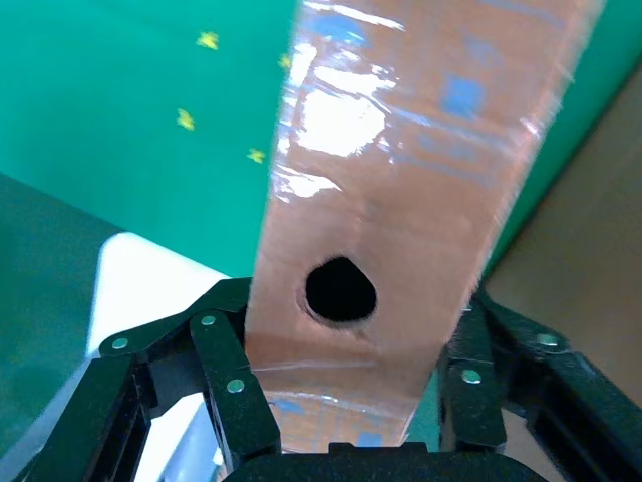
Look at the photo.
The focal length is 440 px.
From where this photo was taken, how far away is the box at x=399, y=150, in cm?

8.9 centimetres

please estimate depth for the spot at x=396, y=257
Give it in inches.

3.9 inches

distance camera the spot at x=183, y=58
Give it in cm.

32.3 centimetres

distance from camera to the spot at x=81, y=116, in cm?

36.4 centimetres

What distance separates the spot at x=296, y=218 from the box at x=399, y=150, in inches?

1.0 inches

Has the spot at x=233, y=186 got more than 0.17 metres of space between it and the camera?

Yep

